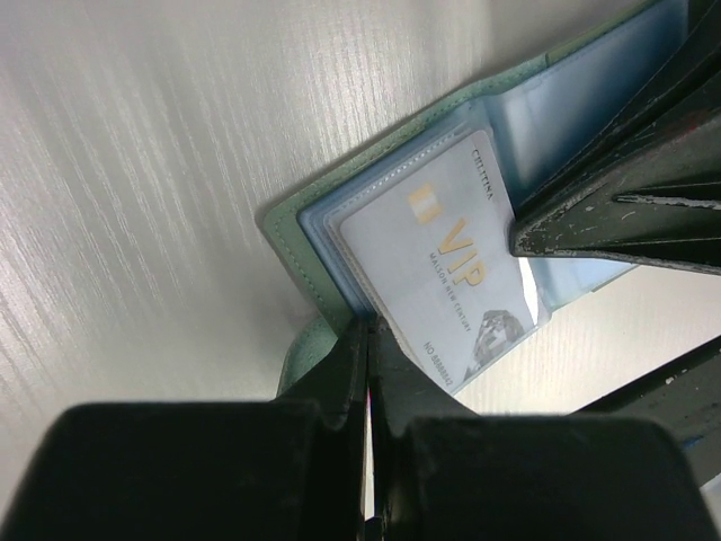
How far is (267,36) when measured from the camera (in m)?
0.113

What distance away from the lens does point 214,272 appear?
5.06 inches

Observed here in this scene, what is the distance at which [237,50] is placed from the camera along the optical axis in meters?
0.111

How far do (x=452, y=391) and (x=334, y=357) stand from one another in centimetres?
8.3

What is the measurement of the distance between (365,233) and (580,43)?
0.326 feet

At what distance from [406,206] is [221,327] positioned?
0.224 ft

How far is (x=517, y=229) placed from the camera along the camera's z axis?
150 mm

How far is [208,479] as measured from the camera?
1.21 inches

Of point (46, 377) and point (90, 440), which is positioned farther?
point (46, 377)

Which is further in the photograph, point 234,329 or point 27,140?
point 234,329

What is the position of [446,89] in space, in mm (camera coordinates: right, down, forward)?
(25, -57, 138)

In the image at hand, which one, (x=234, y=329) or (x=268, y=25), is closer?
(x=268, y=25)

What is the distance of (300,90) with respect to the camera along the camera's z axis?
12.1 cm

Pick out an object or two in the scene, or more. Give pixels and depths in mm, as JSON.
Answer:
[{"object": "card holder", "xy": [295, 241], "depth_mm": 134}, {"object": "desk", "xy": [136, 169], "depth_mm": 112}, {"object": "silvery card", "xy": [434, 276], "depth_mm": 149}]

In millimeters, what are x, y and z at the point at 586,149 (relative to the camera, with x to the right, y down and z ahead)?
(71, -39, 141)

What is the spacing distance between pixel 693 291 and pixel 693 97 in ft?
0.514

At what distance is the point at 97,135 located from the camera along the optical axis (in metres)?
0.106

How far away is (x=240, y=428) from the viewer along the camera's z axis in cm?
3.3
